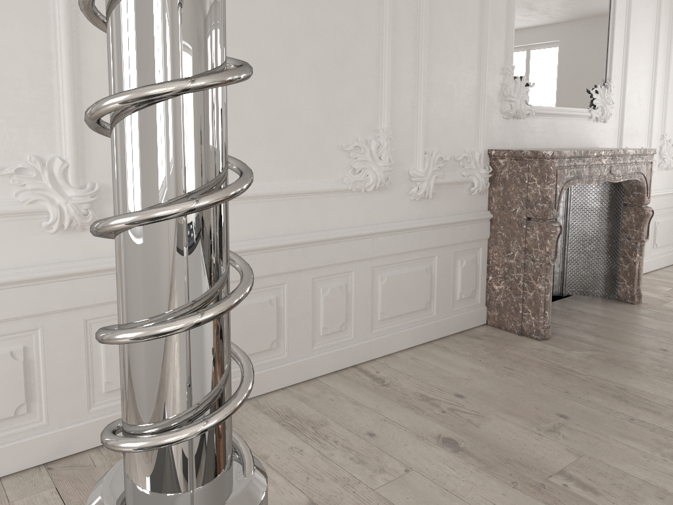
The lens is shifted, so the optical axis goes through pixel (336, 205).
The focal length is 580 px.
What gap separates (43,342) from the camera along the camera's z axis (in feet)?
7.55

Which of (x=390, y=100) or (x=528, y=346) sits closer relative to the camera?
(x=390, y=100)

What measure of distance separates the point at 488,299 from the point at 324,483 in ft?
7.26

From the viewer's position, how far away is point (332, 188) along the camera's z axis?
3.12 m

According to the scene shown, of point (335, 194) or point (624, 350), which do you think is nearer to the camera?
point (335, 194)

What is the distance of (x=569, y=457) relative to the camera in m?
2.42

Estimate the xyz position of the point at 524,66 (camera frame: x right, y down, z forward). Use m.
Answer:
(1.34, -1.00, 4.16)

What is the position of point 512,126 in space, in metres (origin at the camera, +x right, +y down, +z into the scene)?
(1.25, -0.56, 4.13)

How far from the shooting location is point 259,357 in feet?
9.72

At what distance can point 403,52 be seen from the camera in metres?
3.40

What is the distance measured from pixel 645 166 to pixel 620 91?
3.03 feet

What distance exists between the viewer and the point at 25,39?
217 cm

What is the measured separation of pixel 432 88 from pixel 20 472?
285 cm

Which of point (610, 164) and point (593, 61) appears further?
point (593, 61)

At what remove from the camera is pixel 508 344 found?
3.74 metres

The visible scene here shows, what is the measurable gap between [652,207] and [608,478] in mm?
4078

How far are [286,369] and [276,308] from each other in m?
0.35

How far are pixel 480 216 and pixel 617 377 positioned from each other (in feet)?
4.16

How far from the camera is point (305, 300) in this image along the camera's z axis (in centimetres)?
310

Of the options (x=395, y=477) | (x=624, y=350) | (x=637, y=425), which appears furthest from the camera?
(x=624, y=350)

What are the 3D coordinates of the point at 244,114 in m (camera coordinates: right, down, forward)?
(-0.44, -0.44, 2.78)

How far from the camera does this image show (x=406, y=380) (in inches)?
125

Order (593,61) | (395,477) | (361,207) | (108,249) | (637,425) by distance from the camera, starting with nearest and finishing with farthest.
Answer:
(395,477), (108,249), (637,425), (361,207), (593,61)
